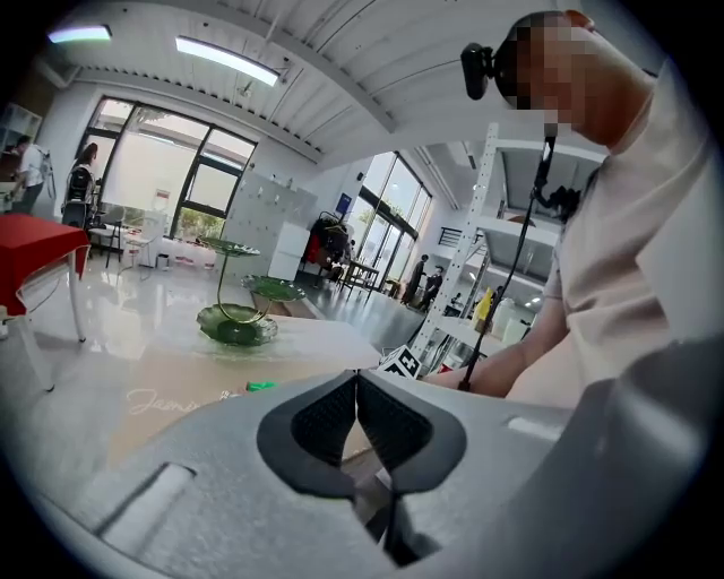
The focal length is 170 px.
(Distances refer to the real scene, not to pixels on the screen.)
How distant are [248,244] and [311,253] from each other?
1.202 m

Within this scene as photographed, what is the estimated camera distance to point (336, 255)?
375.4 centimetres

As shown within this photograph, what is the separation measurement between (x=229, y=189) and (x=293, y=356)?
355.0cm

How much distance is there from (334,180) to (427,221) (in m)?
3.897

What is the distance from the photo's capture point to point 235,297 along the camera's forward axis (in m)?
2.126

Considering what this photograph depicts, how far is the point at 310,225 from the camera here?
3.446 meters

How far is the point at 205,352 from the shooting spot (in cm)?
34.3

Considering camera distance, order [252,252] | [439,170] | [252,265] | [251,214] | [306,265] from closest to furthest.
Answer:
1. [252,252]
2. [251,214]
3. [252,265]
4. [306,265]
5. [439,170]

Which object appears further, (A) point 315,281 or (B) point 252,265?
(A) point 315,281

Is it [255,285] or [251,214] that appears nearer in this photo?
[255,285]

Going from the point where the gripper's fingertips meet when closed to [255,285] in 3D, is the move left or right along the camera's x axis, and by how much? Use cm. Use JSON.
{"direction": "left", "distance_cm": 30.8}

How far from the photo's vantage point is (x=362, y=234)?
4.644 m

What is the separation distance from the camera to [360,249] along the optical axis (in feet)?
15.639

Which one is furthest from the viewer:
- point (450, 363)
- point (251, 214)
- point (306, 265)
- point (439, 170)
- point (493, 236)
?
point (439, 170)

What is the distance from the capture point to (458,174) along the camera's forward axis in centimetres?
460.7

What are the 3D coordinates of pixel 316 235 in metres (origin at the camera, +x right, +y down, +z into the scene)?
(-0.863, -1.051, 3.331)

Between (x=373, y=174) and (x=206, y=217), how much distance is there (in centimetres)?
399.6

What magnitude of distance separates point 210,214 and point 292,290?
338.7 centimetres

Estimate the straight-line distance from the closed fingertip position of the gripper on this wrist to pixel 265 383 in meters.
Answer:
0.344

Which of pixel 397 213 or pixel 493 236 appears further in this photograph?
pixel 397 213

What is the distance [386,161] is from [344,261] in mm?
3142

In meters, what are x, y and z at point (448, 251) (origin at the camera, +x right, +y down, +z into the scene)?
(3.284, -1.325, 5.801)

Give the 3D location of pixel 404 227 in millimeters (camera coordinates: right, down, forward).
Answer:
(1532, -2020, 5498)

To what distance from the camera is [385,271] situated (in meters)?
5.707

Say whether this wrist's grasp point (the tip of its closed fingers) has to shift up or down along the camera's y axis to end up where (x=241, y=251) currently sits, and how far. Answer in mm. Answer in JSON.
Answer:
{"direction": "up", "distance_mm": 150}

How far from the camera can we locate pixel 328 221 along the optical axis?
3364 mm

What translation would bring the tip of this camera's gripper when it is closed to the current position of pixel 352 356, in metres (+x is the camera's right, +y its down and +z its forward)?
(-0.033, 0.214, 0.523)
